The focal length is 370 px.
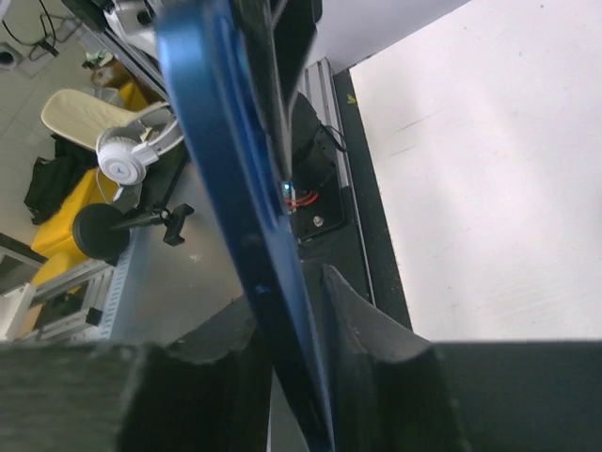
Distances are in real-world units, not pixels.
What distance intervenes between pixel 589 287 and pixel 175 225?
559 millimetres

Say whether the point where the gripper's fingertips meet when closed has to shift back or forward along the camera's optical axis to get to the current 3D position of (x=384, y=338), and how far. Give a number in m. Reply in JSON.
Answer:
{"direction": "back", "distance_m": 0.072}

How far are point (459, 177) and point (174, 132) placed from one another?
1.895 ft

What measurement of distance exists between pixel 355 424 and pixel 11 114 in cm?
331.7

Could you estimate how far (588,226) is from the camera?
1.050ft

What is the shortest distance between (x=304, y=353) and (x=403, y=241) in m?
0.345

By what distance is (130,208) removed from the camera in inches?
29.22

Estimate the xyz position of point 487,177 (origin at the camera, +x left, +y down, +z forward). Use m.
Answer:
(-0.201, -0.058, 0.396)

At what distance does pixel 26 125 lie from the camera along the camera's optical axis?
2606 millimetres

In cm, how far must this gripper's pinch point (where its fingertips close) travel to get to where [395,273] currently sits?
26.8

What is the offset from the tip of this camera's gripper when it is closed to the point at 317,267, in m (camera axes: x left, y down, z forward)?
(-0.020, 0.028, 0.302)

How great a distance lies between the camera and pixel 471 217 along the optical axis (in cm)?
38.2

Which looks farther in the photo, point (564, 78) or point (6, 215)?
point (6, 215)

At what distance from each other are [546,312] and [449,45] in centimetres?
41.8

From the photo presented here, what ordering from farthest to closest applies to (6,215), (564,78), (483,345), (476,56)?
(6,215)
(476,56)
(564,78)
(483,345)

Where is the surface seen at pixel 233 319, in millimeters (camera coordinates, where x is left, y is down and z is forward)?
(17, 22, 92)

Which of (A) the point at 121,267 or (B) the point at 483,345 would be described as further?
(A) the point at 121,267

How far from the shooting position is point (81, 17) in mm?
411

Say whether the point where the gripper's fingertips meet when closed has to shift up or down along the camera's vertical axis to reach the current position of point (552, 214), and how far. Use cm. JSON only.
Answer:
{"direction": "up", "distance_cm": 3.3}

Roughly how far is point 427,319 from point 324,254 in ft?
0.491

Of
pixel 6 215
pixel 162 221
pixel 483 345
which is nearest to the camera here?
pixel 483 345

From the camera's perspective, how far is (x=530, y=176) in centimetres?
37.1

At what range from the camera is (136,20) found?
0.385 m

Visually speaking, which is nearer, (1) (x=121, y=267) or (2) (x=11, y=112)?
(1) (x=121, y=267)

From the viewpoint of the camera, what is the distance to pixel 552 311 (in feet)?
0.988

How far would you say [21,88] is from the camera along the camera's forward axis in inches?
103.32

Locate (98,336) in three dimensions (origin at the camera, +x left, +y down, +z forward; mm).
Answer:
(350, 181, 625)
